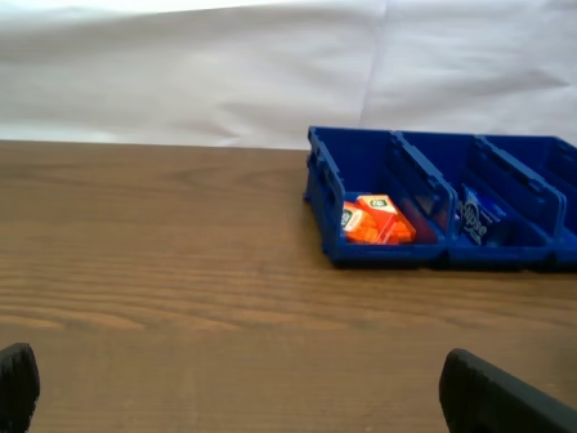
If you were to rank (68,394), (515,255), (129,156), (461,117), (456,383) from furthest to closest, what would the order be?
(461,117) > (129,156) > (515,255) > (68,394) > (456,383)

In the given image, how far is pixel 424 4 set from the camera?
0.534m

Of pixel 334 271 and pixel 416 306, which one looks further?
pixel 334 271

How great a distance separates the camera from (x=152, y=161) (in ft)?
1.728

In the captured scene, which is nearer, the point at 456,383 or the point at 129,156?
the point at 456,383

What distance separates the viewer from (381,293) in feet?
1.220

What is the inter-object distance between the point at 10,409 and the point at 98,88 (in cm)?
52.0

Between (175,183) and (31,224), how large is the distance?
0.546 ft

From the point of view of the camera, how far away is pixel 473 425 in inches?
3.33

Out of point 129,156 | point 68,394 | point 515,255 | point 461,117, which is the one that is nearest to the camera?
point 68,394

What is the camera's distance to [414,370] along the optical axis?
1.007ft

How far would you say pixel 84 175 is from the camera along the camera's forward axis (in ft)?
1.563

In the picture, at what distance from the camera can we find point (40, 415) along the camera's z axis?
232 mm

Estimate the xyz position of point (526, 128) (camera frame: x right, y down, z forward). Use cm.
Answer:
(33.8, -12.7, 65.1)

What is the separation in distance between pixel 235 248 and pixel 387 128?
1.063 feet

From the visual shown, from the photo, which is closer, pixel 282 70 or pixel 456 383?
pixel 456 383

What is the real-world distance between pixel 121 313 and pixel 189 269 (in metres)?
0.074

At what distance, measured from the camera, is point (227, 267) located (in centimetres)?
37.3

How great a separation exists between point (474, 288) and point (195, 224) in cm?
26.8

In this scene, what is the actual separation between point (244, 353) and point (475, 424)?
23.0 centimetres

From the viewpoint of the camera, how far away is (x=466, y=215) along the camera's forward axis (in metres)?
0.451

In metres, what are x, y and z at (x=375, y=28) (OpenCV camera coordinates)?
(0.106, -0.233, 0.537)

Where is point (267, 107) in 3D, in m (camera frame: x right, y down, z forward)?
(-0.030, -0.147, 0.568)
